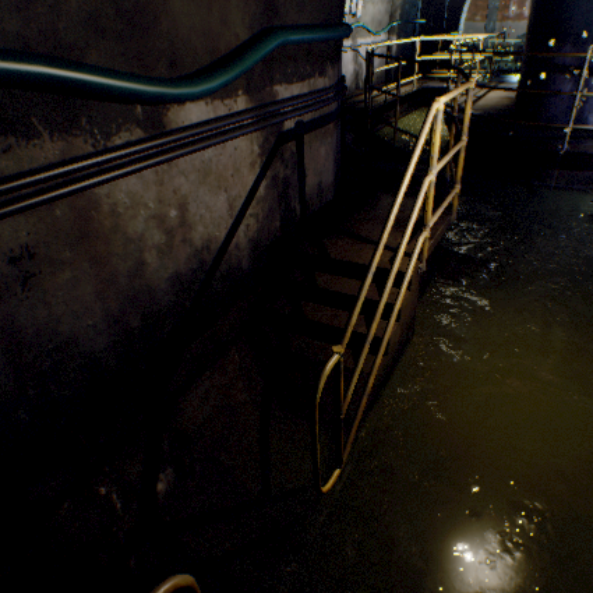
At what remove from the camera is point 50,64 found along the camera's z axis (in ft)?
6.91

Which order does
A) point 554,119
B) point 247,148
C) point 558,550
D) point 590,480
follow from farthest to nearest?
point 554,119 > point 247,148 > point 590,480 > point 558,550

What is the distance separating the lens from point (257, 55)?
3.30 meters

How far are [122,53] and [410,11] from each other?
16.5 metres

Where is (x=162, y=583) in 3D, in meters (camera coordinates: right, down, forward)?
(-0.44, 0.95, 1.44)

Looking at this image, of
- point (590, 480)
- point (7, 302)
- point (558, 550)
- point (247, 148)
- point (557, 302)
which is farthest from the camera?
point (557, 302)

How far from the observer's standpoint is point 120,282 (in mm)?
2861

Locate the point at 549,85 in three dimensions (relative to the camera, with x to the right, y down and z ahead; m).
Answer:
(4.57, -3.77, 8.01)

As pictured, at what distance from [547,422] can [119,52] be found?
384cm

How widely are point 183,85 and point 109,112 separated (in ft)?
1.58

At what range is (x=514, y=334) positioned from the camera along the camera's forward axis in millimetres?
4428

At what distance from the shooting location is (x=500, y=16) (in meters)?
30.3

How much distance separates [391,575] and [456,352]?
2.29 metres

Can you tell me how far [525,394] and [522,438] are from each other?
0.53m

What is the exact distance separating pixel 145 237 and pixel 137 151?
0.54 m

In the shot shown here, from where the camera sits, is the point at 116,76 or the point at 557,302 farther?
the point at 557,302

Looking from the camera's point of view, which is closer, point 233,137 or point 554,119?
point 233,137

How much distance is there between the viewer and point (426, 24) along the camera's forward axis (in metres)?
18.8

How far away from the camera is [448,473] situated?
3.06 metres

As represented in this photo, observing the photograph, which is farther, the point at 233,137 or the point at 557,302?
the point at 557,302

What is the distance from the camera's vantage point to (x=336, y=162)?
5.59m

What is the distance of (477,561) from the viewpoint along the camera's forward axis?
2.52m

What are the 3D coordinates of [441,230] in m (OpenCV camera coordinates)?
(1.45, -0.64, 4.39)
